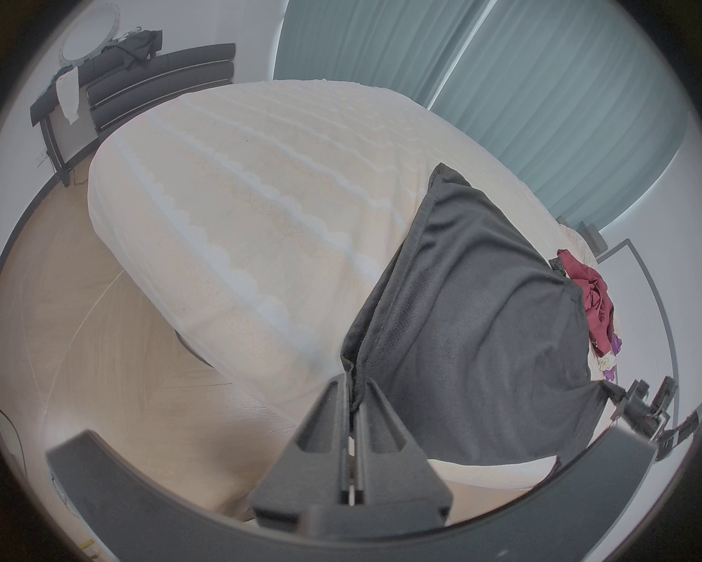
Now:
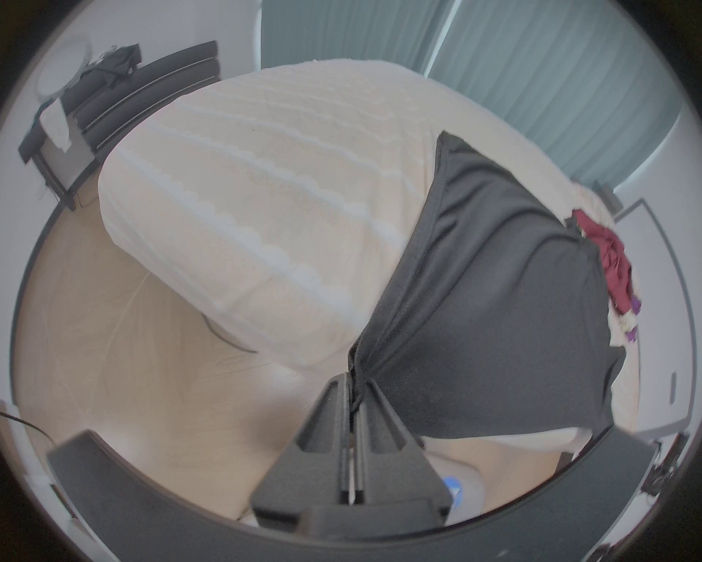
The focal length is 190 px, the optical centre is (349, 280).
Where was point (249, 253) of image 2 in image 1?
[215, 275]
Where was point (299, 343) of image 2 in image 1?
[259, 382]
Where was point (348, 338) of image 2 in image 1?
[311, 384]
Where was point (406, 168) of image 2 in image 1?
[396, 201]
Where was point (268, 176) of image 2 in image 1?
[250, 192]
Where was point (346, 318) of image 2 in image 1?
[312, 363]
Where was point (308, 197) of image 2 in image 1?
[289, 221]
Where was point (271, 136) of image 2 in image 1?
[263, 150]
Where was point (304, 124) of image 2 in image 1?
[299, 142]
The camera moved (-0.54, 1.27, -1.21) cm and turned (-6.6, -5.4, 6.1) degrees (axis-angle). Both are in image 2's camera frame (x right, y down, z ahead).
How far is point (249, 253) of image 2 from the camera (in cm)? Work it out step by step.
In image 1: (215, 275)
Lens distortion: too large to triangulate
Depth ≈ 13.1 cm
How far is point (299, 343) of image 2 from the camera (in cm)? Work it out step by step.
In image 1: (259, 382)
Lens distortion: too large to triangulate
Depth ≈ 13.2 cm
